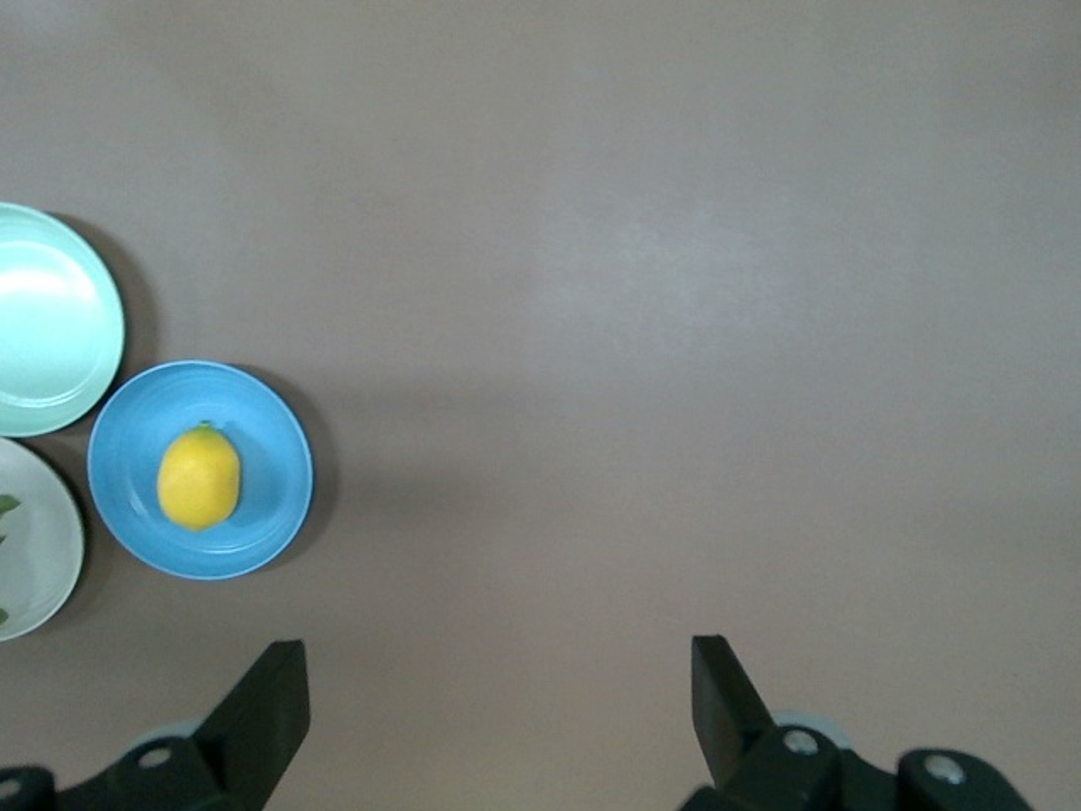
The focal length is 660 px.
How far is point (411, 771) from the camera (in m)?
0.638
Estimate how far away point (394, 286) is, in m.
0.578
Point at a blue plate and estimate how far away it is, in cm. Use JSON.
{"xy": [274, 443], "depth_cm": 58.5}
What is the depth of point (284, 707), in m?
0.135
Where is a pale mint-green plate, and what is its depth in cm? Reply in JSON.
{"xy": [51, 321], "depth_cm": 57.4}
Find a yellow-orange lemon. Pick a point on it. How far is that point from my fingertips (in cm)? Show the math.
Where the fingertips would meet: at (501, 646), depth: about 16.4 cm
Yellow-orange lemon: at (200, 477), depth: about 53.6 cm
Forward = object depth - fingertip depth = 53.6 - 16.4 = 37.2 cm
Right of the fingertips: about -27.3 cm
Down from the fingertips: about -0.3 cm
Total distance = sqrt(forward^2 + right^2 + down^2) = sqrt(37.2^2 + (-27.3)^2 + (-0.3)^2) = 46.1 cm
